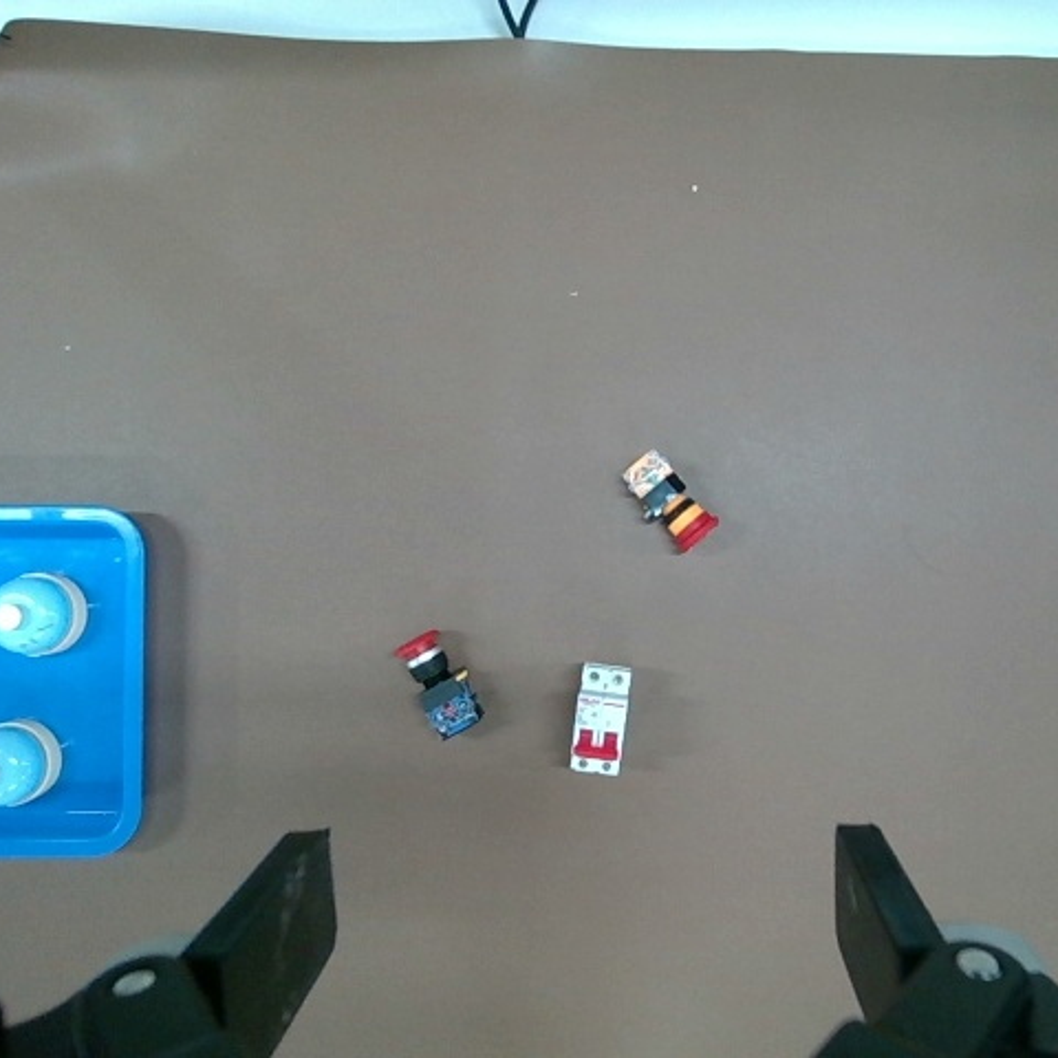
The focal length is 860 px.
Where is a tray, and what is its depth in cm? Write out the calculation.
Location: (84, 693)
Edge pixels: (37, 508), (37, 856)
Size in the image = 856 - 508 = 348 px
True size ~ 26.1 cm
Depth = focal length * true size / size in the image = 860 * 26.1 / 348 = 64.5 cm
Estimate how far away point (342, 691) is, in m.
0.67
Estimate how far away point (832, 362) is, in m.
0.67
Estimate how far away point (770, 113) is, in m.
0.68
